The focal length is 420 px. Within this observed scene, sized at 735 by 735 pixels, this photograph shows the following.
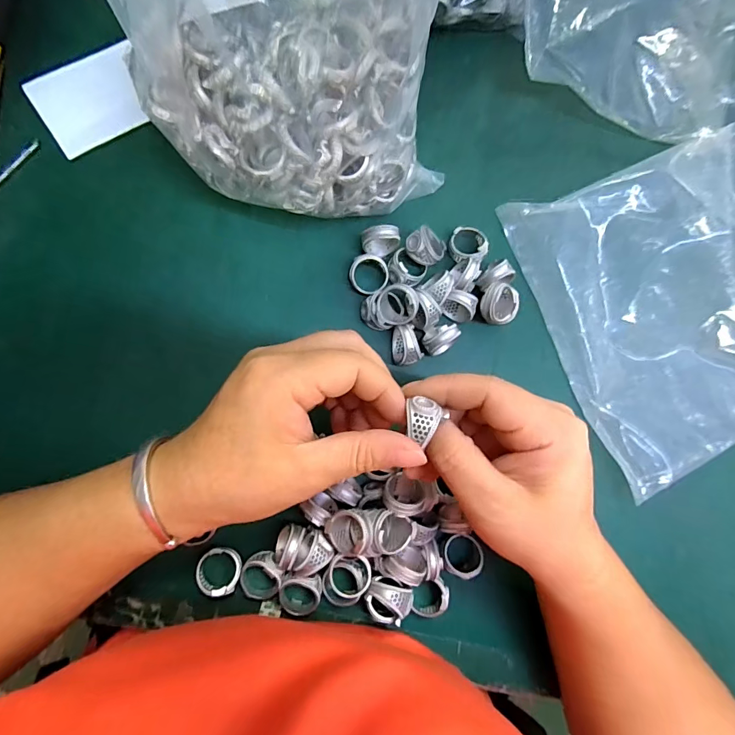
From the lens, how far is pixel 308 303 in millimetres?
269

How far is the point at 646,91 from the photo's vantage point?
0.973 feet

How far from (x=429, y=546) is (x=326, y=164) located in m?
0.22

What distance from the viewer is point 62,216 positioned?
25.1 centimetres

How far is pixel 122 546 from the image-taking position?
0.18 metres

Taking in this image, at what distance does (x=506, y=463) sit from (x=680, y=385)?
0.649 ft

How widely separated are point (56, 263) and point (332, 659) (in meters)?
0.26

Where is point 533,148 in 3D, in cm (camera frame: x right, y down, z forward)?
(12.0, -15.8, 30.5)

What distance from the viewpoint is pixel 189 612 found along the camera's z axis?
24.5 cm

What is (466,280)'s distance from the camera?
0.871ft

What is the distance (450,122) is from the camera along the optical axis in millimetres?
295

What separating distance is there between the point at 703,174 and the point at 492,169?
0.463 feet

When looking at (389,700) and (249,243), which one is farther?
(249,243)

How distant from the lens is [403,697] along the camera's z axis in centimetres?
18.9

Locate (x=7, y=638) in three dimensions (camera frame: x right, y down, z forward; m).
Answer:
(-0.153, 0.115, 0.179)

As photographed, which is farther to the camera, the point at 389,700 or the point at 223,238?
the point at 223,238

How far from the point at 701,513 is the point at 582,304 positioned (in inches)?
6.66

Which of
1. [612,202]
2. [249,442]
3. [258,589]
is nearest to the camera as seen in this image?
[249,442]

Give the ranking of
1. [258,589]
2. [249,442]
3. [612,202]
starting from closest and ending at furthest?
[249,442] < [258,589] < [612,202]

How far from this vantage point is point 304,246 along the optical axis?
0.886ft

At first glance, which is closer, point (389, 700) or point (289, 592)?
point (389, 700)

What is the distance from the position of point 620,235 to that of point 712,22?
0.19 m

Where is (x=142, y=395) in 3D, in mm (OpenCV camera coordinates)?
(-130, 16, 245)
